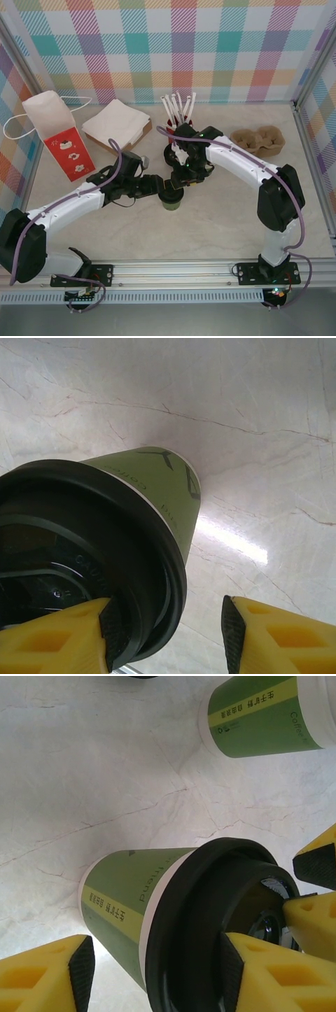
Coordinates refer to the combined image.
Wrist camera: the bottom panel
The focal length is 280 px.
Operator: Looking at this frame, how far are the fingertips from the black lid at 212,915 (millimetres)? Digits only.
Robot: 23
